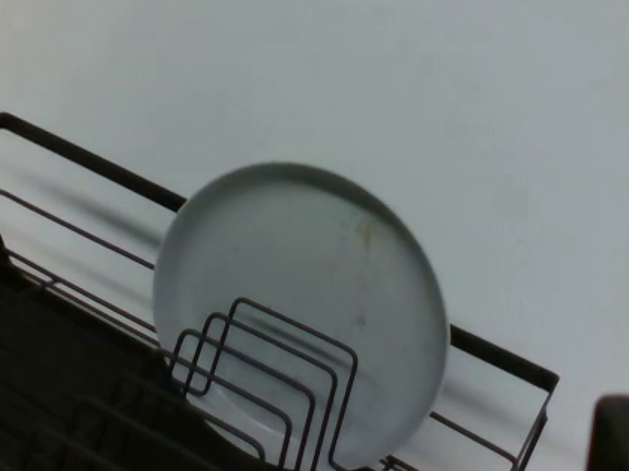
* **object width the plate:** 7 inches
* **range the plate at pixel [285, 236] to the rack at pixel [8, 414]:** 7 inches
